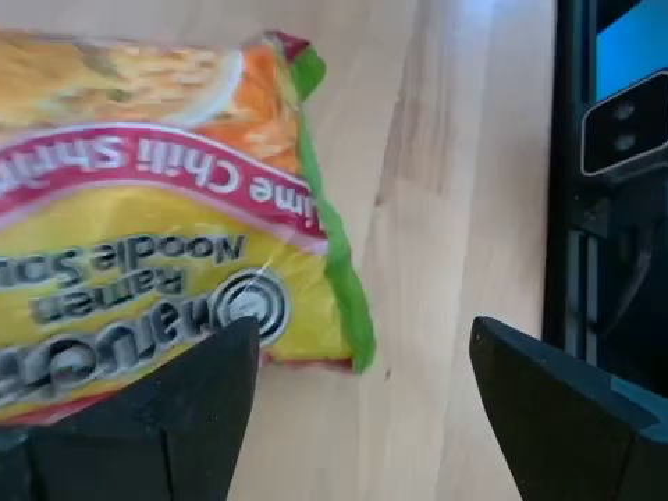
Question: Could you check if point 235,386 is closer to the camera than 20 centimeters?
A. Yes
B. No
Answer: A

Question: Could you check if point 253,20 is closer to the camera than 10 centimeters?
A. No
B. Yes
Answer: A

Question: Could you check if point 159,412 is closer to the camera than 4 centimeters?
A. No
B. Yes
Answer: A

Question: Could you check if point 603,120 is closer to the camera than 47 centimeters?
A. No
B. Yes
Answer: B

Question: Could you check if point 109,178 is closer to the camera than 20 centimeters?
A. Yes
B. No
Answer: A

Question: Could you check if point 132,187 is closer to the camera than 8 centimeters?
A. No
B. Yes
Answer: A

